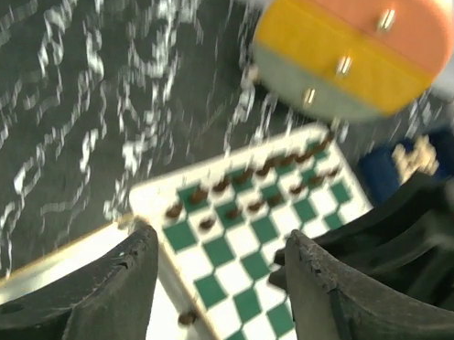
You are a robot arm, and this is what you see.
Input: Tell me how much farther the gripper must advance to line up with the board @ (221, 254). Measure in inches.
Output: 6.7 inches.
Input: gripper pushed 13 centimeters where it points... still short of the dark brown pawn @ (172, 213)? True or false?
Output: True.
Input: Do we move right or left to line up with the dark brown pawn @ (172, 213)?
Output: Left.
